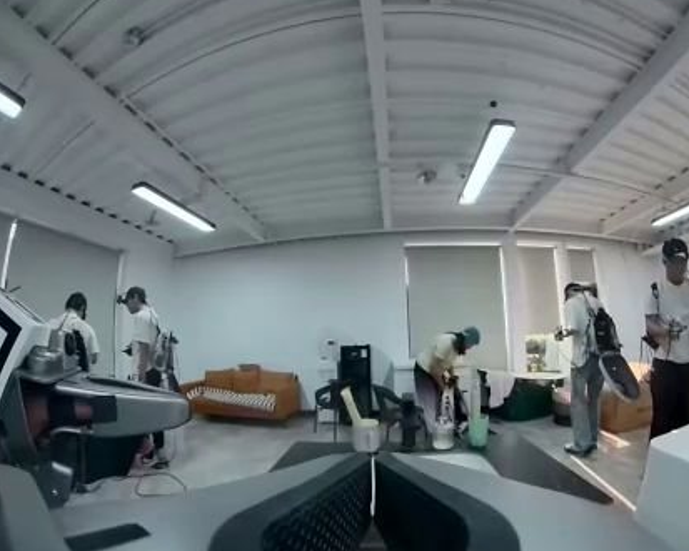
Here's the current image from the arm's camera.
Please give distance of the surface at column 234, row 303 from the surface at column 414, row 303.
~2.76 meters.
Can you tell how far the surface at column 234, row 303 is from the camera?
~3.88 meters.
I need the actual distance from the surface at column 534, row 309 to the surface at column 252, row 339, not the on-screen one.
~4.33 meters.
The surface at column 334, row 351 — depth?
~3.20 meters.
Please determine how far apart the surface at column 362, row 184 and the surface at column 379, row 379 are.
~2.51 meters.
Along the viewing direction, how far away is the surface at column 362, row 184?
~2.89 meters.
